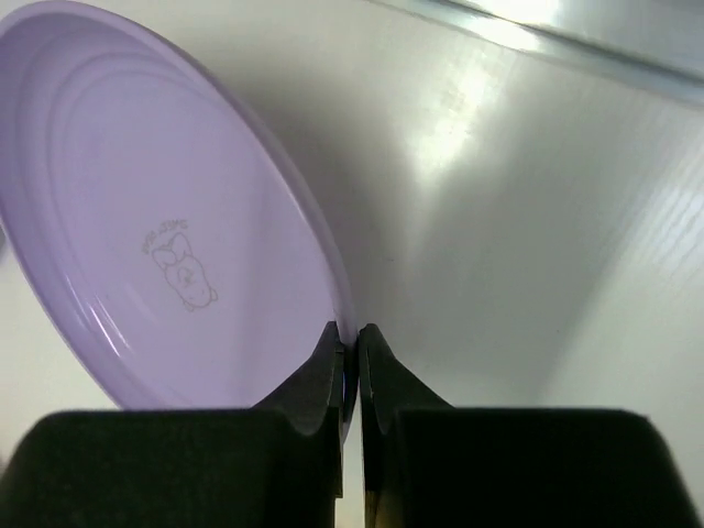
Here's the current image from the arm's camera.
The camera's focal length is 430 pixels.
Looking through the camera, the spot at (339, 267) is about 0.131 meters away.
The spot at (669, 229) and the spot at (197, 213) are 0.178 meters apart.
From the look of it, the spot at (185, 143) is 0.152 meters from the camera.
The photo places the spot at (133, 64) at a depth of 0.142 meters.
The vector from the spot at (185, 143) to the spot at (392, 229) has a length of 0.090 meters.
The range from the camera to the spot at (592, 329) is 0.177 meters.
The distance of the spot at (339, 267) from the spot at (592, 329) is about 0.115 meters.
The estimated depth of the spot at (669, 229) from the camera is 0.159 meters.
